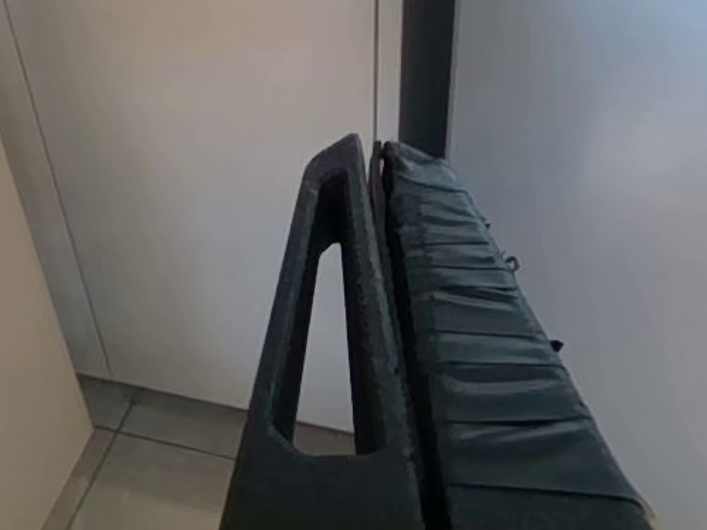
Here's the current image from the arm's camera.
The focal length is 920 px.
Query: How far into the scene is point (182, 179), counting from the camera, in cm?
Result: 79.4
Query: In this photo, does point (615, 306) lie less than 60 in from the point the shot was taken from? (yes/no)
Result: yes
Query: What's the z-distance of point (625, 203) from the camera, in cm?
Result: 59.6
